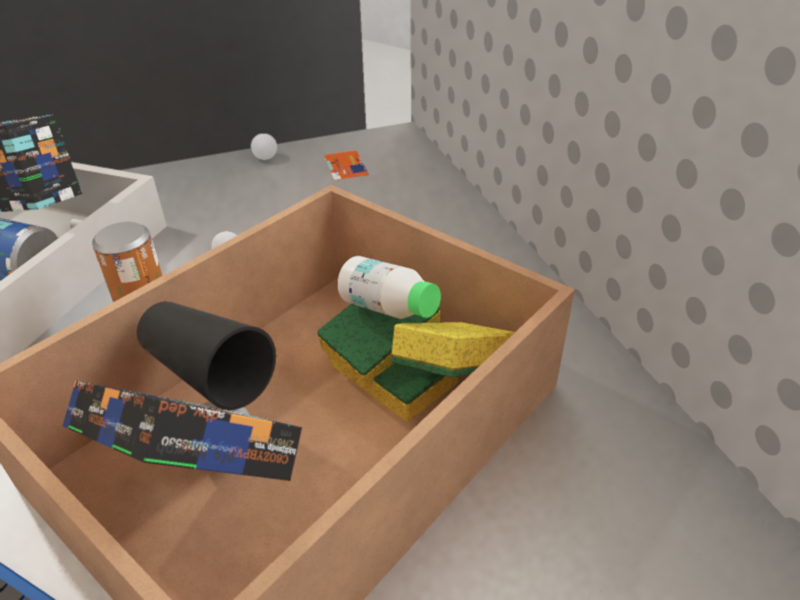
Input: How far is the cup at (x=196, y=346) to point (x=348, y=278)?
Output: 15.9 cm.
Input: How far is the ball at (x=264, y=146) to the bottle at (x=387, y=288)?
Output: 53.2 cm.
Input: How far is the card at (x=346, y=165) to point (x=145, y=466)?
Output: 58.5 cm.
